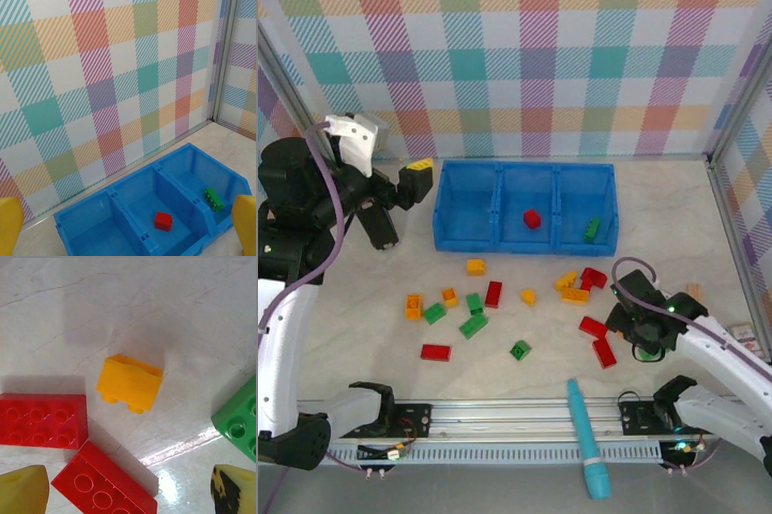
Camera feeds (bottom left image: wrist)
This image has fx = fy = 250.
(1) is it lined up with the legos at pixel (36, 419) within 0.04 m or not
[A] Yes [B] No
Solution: [B]
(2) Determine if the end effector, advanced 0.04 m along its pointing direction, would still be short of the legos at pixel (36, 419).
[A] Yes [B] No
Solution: [A]
